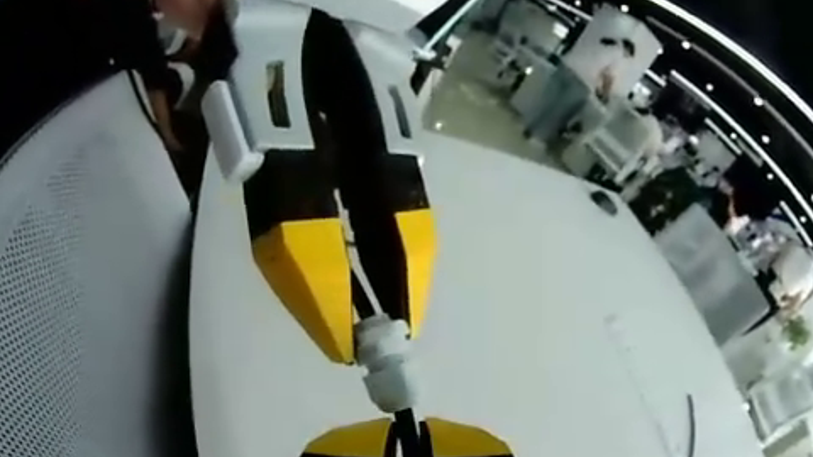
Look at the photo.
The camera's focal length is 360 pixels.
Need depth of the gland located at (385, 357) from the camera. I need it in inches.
roughly 4.3 in
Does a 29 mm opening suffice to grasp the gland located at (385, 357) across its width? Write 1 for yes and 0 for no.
1
